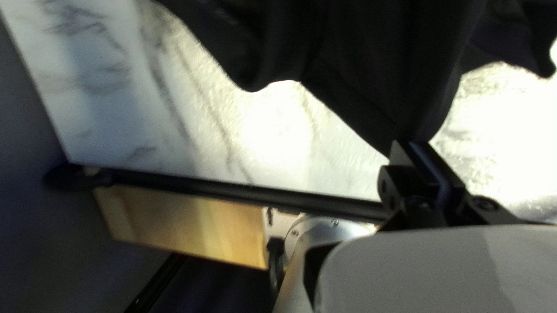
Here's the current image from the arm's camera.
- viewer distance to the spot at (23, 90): 16.2 inches.
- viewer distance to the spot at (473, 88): 10.4 inches.
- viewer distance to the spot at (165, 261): 30.1 inches.
